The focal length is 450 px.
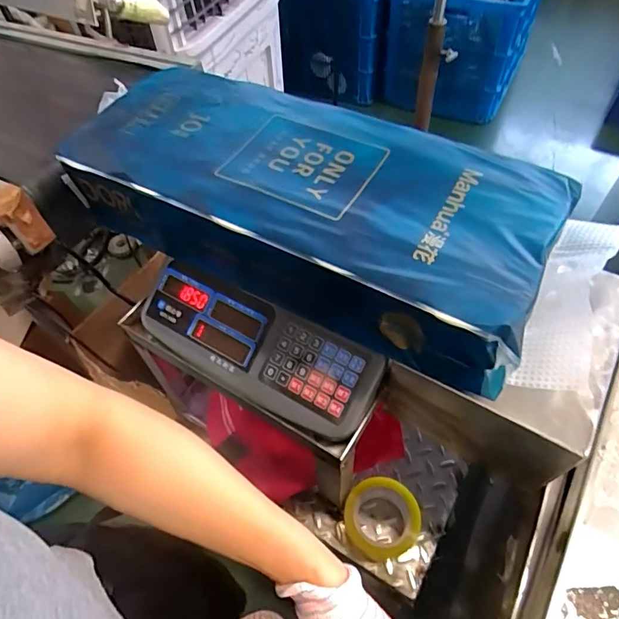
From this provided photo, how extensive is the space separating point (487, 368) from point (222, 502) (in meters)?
0.245

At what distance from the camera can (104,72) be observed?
72.4cm

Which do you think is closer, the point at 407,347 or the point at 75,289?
the point at 407,347

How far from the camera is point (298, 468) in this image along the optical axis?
667mm

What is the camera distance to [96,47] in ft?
2.474

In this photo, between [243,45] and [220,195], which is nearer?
[220,195]

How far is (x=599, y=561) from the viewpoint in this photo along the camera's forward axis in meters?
0.420

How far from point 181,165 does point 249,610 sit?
1.033 meters

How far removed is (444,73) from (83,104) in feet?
5.166

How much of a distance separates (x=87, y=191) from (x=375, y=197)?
34.5 cm

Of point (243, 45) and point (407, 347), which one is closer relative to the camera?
point (407, 347)

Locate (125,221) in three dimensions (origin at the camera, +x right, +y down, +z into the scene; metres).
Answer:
(-0.226, -0.107, 0.558)

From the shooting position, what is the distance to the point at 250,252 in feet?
1.533

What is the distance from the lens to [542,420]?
1.463 feet

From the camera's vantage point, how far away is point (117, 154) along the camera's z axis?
51.9 centimetres

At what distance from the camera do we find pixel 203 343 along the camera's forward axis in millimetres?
578

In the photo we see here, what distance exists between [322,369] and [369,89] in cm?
198.8

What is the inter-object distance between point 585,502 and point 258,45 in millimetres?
1516

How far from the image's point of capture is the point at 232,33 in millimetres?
1333

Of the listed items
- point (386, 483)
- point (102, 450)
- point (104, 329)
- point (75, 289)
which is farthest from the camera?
point (75, 289)

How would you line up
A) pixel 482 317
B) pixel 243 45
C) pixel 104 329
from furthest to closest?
pixel 243 45, pixel 104 329, pixel 482 317

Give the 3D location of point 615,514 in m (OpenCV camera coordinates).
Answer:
(0.302, 0.202, 0.442)

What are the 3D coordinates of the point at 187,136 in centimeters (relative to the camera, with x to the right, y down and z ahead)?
(-14.0, -19.8, 52.6)
